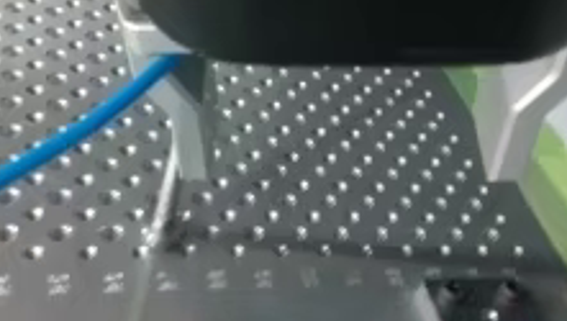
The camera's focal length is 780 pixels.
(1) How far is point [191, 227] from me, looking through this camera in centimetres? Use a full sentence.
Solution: Seen from the camera, point [191, 227] lies at a depth of 33.0 centimetres.
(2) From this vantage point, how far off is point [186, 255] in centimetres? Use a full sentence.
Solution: Measured from the camera, point [186, 255] is 31.8 centimetres away.
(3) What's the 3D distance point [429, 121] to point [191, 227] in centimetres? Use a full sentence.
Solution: The direct distance between point [429, 121] and point [191, 227] works out to 16.9 centimetres.
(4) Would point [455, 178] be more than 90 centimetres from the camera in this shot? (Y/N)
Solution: N
